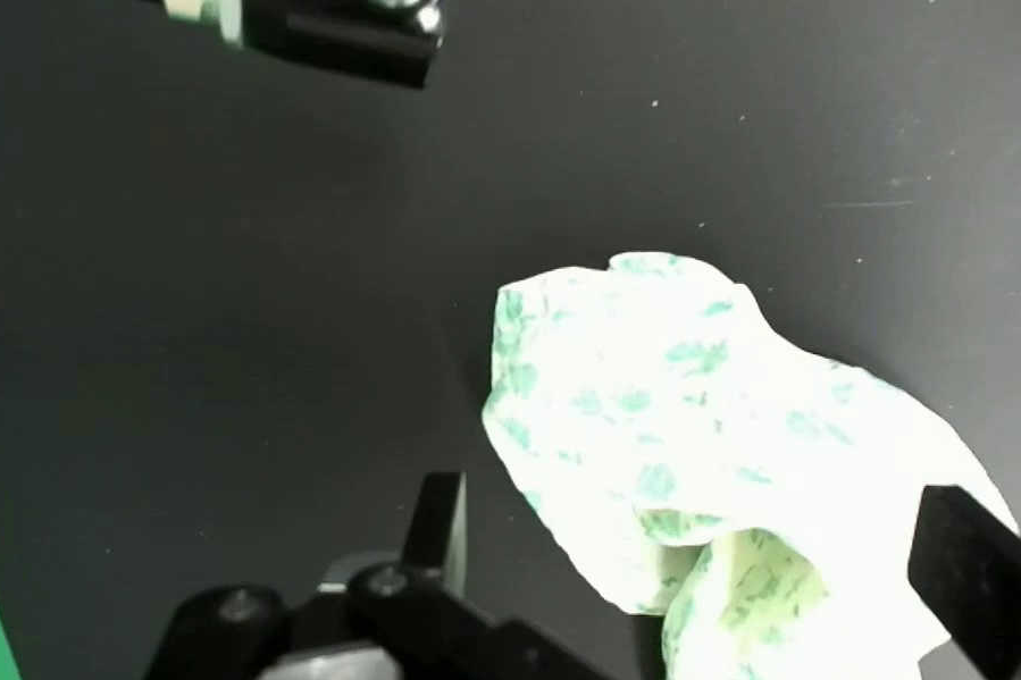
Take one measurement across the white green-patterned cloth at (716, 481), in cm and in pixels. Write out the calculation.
Physical span ≈ 11.9 cm
Endpoints: (631, 611), (803, 351)
Span in pixels = √((803 − 631)² + (611 − 351)²) = 312 px
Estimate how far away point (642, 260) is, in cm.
30.4
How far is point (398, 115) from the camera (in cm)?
31.1
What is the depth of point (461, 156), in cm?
31.1
